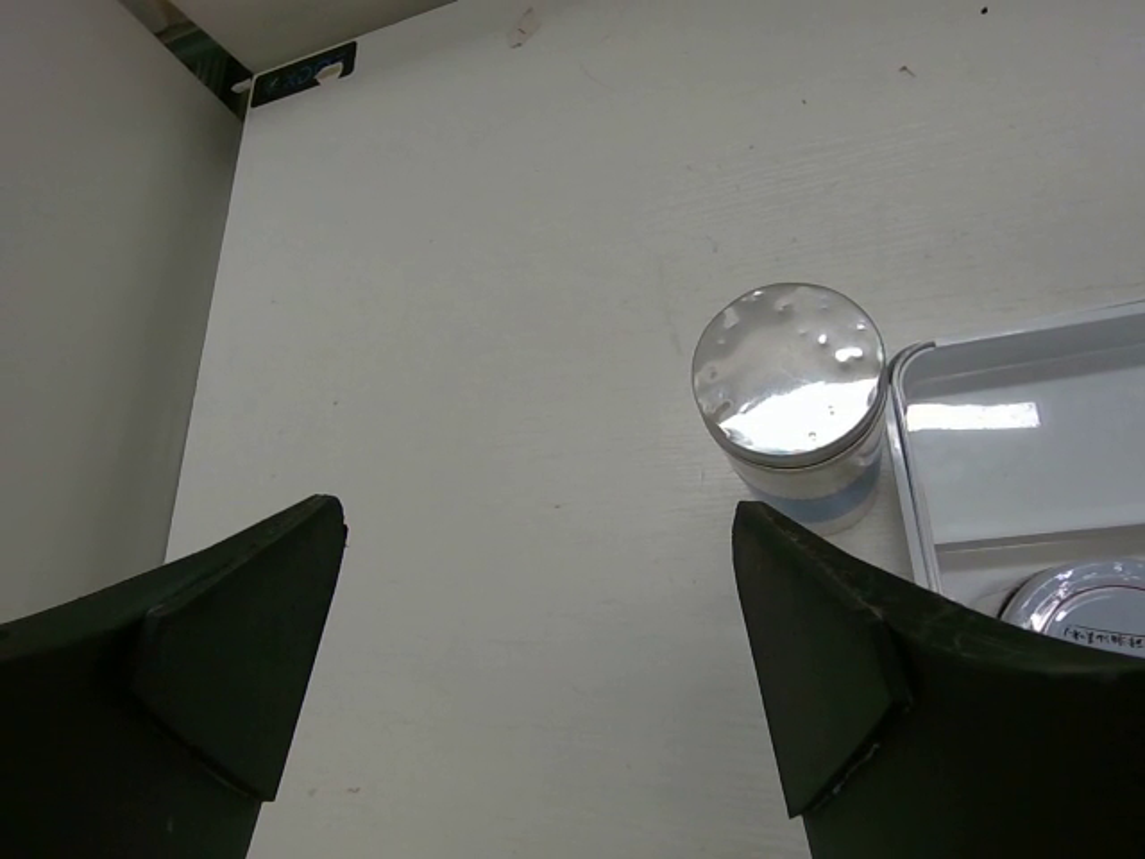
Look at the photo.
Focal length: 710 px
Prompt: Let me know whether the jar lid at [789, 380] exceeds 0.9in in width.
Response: yes

